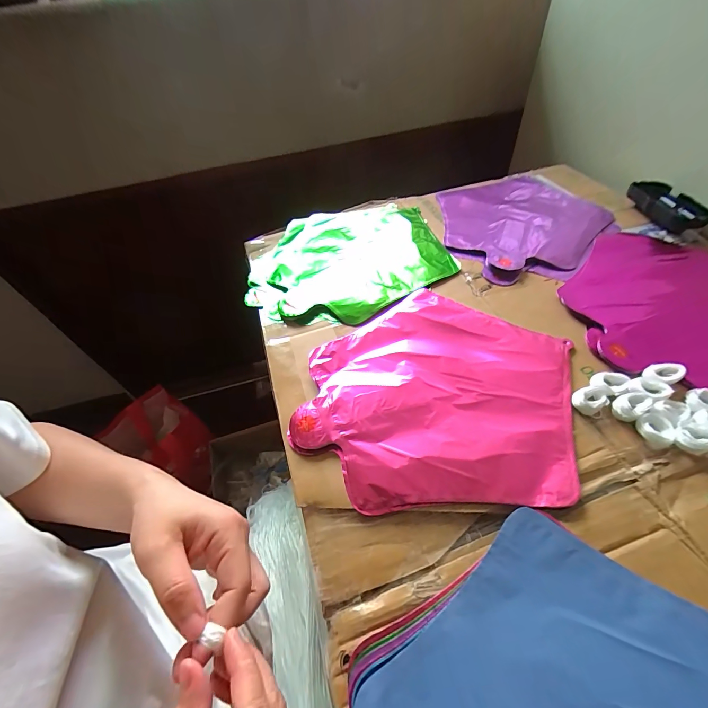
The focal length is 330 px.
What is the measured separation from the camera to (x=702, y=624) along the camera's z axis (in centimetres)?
19.4

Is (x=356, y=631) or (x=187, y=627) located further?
(x=356, y=631)

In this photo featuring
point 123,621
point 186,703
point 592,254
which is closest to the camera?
point 186,703

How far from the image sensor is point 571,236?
45.2cm

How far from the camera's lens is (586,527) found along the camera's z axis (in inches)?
9.14

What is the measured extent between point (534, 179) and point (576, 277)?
0.913 feet

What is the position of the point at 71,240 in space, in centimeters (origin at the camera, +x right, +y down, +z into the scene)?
(-72.9, -29.4, 86.4)

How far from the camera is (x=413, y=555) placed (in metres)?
0.236

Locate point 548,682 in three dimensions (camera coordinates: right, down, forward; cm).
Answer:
(10.8, 18.3, 18.6)

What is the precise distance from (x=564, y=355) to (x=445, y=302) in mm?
128

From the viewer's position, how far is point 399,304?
38.6 centimetres

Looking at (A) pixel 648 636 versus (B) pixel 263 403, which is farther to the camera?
(B) pixel 263 403

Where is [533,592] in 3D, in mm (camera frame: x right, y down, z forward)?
(114, 151, 212)

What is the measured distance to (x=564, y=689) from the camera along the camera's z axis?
0.602 ft

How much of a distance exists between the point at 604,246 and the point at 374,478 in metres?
0.431

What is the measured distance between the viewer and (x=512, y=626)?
0.665 ft

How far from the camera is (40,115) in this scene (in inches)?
26.40

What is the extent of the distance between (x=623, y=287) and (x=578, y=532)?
0.286 meters

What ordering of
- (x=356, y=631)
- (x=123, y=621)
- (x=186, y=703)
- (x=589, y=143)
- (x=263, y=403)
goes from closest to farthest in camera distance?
(x=186, y=703), (x=356, y=631), (x=123, y=621), (x=589, y=143), (x=263, y=403)

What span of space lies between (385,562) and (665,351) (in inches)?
12.64

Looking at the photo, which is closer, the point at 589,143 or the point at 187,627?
the point at 187,627

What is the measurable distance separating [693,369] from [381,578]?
33.1 cm

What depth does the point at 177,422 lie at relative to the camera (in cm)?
87.4
